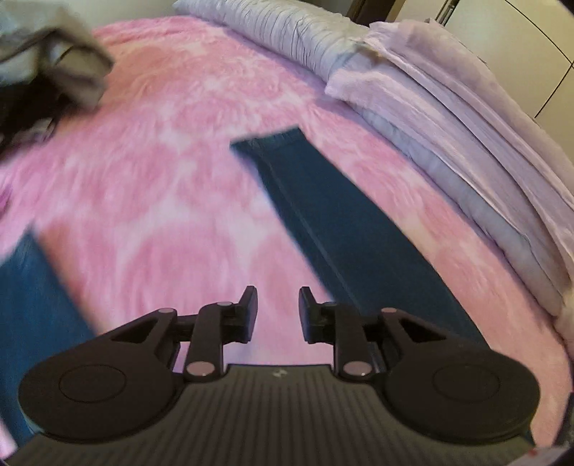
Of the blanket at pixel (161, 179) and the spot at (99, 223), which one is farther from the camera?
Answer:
the blanket at pixel (161, 179)
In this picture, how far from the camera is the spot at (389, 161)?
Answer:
about 46.4 centimetres
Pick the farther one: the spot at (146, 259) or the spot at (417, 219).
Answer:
the spot at (417, 219)
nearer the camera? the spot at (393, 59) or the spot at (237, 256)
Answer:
the spot at (237, 256)
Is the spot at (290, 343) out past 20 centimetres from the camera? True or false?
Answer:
true
